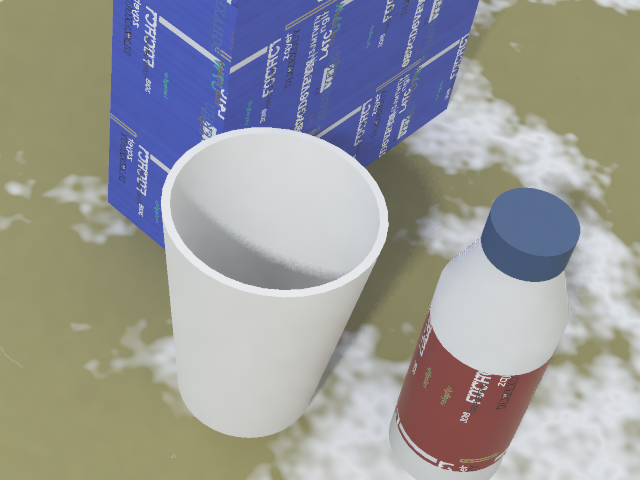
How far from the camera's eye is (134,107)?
508mm

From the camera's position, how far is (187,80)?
1.551ft

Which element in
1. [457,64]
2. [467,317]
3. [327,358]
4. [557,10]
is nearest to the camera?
[467,317]

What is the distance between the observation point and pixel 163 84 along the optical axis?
48.5 centimetres

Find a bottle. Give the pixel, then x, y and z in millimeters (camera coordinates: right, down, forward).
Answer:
(486, 340), at (56, 34, 422)

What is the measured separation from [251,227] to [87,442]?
104mm

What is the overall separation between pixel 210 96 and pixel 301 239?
0.067m

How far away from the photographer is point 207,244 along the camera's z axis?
1.587ft

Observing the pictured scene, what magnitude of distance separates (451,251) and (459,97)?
107mm

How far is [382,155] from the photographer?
24.05 inches

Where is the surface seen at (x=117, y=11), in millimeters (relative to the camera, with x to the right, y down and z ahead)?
(-78, -88, 481)

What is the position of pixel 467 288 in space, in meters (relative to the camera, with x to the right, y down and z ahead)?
(0.050, 0.016, 0.422)

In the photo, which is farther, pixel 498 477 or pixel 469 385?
pixel 498 477

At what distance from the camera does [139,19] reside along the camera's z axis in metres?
0.474

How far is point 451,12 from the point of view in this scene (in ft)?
1.873

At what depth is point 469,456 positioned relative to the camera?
18.61 inches

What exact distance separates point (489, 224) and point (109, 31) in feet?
0.993
